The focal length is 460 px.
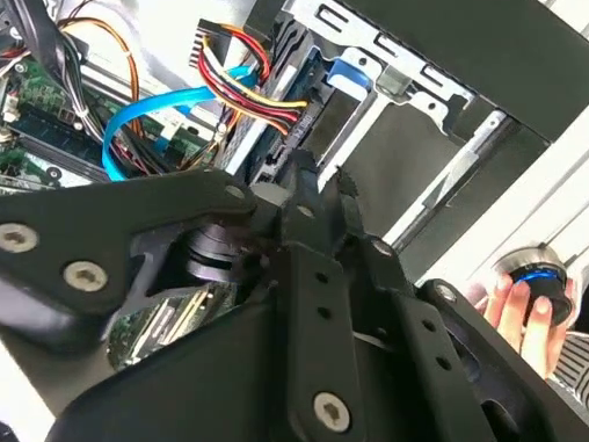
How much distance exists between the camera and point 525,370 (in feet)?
0.331

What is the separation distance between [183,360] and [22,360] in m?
0.022

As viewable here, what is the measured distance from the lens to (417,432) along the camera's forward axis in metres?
0.075

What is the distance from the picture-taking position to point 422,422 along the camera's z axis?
75 mm

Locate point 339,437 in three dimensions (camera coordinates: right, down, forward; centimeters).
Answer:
(0.6, 2.8, 6.0)

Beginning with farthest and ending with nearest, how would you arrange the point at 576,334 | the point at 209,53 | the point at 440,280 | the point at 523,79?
the point at 576,334 > the point at 209,53 > the point at 523,79 > the point at 440,280

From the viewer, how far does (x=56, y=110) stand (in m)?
0.331

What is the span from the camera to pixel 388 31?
160 mm

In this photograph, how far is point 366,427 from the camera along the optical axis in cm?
6.4

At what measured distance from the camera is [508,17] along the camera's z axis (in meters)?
0.160

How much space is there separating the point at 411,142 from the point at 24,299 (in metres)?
0.252

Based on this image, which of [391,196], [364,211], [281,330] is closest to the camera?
[281,330]

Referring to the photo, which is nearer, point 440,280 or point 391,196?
point 440,280

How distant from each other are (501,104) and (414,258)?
0.257ft

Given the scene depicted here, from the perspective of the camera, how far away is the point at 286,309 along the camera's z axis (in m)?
0.081

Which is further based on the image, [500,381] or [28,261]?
[500,381]

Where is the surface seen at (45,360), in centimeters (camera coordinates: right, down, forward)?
(-3.5, 2.0, 6.4)

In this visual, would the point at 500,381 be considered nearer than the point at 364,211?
Yes

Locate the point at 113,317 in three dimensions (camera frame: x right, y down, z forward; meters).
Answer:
(-0.027, 0.014, 0.068)

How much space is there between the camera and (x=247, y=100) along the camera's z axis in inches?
7.62

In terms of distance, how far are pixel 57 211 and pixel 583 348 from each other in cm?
87.2

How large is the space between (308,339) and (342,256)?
5.9 cm
